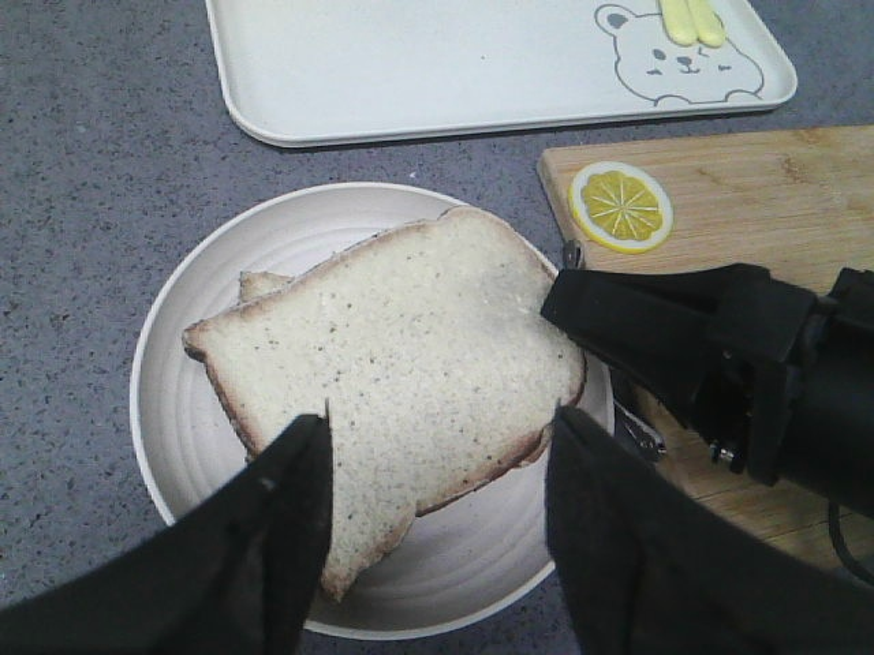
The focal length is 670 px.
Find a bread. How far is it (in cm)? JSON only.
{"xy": [417, 330], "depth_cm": 25.8}
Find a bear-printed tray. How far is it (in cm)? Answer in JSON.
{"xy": [342, 71], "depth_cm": 38.9}
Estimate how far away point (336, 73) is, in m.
0.387
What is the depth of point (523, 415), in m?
0.255
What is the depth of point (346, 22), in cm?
40.9
